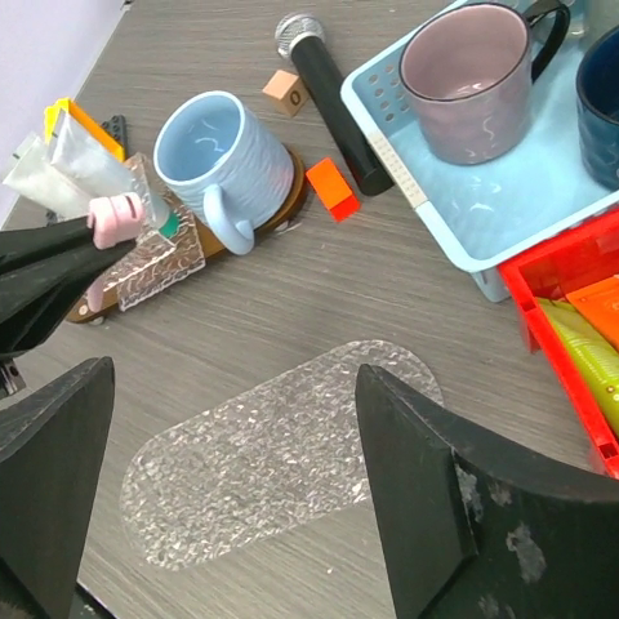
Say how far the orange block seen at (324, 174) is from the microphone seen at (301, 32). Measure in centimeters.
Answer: approx 16.5 cm
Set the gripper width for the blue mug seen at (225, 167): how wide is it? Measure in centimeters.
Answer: Maybe 12.6 cm.
